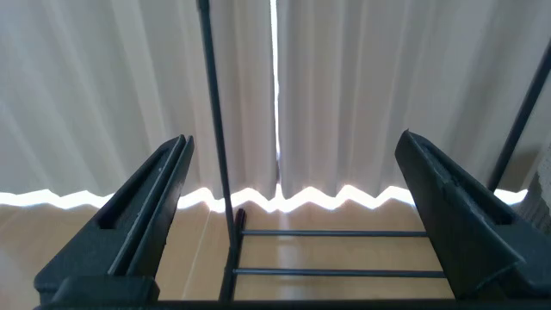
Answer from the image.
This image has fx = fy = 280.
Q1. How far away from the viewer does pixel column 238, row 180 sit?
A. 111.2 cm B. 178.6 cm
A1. A

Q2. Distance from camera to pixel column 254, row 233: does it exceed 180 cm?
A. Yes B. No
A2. B

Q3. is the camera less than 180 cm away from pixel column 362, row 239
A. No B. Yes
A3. B

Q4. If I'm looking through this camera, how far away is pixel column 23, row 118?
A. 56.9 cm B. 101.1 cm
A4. B

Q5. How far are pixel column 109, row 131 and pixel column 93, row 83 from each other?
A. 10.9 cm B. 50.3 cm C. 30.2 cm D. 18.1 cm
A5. D

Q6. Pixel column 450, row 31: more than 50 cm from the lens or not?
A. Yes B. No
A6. A

